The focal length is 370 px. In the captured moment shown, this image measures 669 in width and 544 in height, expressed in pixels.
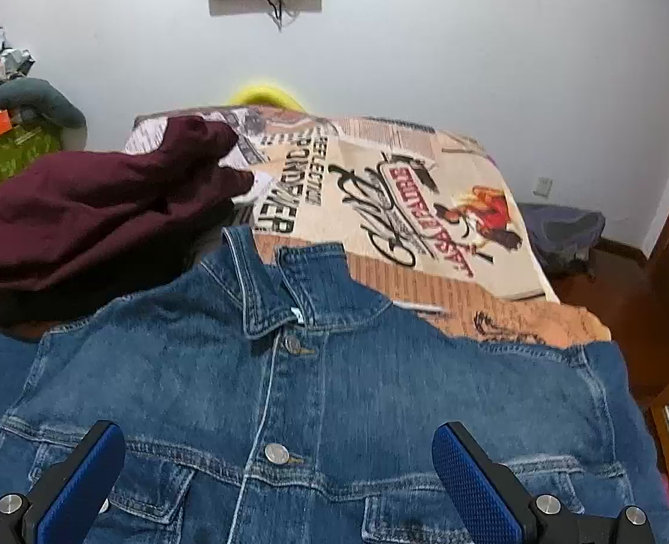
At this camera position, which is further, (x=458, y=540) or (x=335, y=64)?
(x=335, y=64)

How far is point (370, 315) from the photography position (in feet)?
1.033

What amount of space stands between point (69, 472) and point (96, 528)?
5.68 inches

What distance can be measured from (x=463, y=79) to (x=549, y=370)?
1.319 meters

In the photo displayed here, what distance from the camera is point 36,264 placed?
247mm

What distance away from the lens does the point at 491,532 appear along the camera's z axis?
66 millimetres

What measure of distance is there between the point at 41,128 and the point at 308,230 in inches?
62.13

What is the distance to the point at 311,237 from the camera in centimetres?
39.6

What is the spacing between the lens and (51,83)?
115.8cm

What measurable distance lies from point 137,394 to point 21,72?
6.171 ft

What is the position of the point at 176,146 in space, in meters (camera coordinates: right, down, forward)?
(-0.123, -0.107, 0.267)

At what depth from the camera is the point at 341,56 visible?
1.208 m

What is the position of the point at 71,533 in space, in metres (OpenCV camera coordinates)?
(-0.059, 0.059, 0.051)

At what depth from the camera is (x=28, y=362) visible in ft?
0.815

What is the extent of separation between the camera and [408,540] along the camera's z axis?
144mm

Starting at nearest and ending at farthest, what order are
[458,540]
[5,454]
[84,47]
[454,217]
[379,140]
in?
[458,540], [5,454], [454,217], [379,140], [84,47]

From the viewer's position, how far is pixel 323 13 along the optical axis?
3.606 feet

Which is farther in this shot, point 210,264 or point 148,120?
point 148,120

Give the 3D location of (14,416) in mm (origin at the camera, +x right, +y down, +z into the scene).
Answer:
(-258, 110, 195)

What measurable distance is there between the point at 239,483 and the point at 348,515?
0.065 meters

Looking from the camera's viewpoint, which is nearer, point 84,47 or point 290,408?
point 290,408

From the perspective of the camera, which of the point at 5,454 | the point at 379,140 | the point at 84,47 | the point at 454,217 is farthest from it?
the point at 84,47

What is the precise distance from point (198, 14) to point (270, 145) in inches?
37.60
